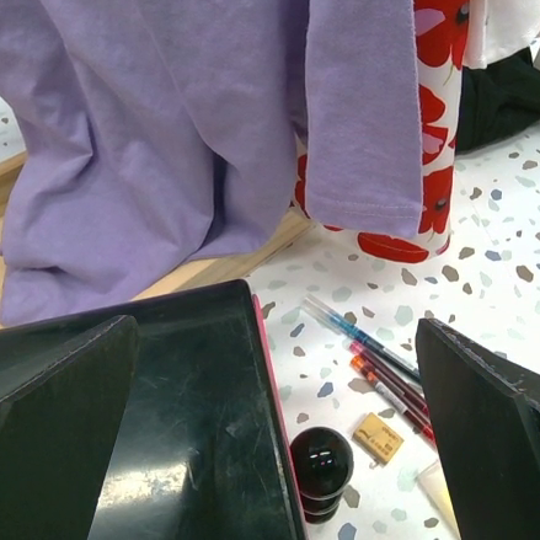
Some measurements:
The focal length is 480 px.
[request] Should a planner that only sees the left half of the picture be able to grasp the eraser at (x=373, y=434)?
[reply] no
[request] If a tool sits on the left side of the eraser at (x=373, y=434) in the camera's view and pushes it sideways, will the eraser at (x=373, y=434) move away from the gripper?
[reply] yes
